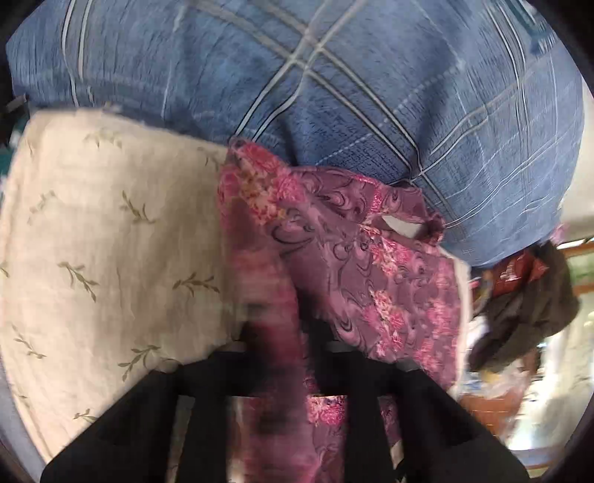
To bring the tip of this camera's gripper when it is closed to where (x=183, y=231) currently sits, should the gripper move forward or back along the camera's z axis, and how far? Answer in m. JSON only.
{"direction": "back", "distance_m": 0.033}

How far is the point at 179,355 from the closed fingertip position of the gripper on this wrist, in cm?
6.8

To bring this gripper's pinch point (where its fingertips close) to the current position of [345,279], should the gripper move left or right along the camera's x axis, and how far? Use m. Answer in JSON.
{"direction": "right", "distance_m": 0.036}

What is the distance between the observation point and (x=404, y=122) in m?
0.122

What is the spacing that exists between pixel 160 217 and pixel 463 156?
0.226 m

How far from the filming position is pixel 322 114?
0.391 feet

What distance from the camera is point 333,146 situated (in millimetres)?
145

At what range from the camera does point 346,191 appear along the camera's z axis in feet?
0.486

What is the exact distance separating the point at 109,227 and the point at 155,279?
0.033m

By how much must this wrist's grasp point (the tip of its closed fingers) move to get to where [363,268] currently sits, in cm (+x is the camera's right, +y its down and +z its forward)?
(5.3, -2.1, 3.1)

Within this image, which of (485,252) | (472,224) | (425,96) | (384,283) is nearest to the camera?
(425,96)

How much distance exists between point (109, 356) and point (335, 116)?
6.84 inches

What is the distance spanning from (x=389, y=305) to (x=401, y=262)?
4.4cm

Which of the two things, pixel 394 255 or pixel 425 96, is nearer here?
pixel 425 96

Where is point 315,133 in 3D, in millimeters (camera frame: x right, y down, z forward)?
(15, -75, 134)

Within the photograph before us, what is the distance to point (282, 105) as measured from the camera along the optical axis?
113 millimetres

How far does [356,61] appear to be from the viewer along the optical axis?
8.6 centimetres

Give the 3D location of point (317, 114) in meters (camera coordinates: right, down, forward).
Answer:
(0.015, -0.081, 0.119)

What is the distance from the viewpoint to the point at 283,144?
14.0 centimetres

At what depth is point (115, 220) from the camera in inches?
3.11

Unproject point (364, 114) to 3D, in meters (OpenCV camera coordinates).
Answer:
(0.045, -0.083, 0.119)

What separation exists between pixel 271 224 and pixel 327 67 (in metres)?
0.089

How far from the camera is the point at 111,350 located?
68 mm

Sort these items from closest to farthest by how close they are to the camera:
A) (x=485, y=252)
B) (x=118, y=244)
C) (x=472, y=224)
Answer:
1. (x=118, y=244)
2. (x=472, y=224)
3. (x=485, y=252)

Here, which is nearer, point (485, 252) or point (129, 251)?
point (129, 251)

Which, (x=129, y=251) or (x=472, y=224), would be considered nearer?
(x=129, y=251)

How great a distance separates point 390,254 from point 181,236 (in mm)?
164
